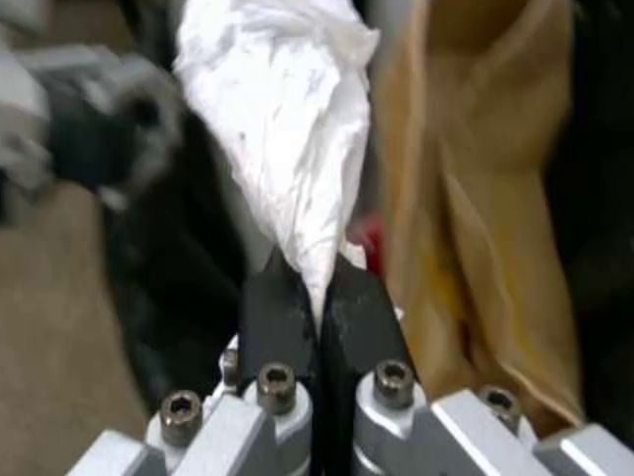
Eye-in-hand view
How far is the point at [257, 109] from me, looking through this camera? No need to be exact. In camera coordinates, the point at [257, 109] has a depth of 120 millimetres.
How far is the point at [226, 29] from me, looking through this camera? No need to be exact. In camera coordinates, the point at [226, 29] has a depth of 120 millimetres.
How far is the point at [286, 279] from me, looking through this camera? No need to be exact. In camera coordinates, the point at [286, 279] has a depth of 118 millimetres.
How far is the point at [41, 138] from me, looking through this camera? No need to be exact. In camera coordinates, the point at [41, 138] has a depth of 159 millimetres.
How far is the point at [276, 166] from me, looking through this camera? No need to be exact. In camera coordinates, the point at [276, 166] has a depth of 118 millimetres.
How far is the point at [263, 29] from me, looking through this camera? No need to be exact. In camera coordinates, the point at [263, 29] has a depth of 122 millimetres.
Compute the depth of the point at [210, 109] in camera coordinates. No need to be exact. The camera sees the point at [210, 109] at a depth of 120 millimetres.
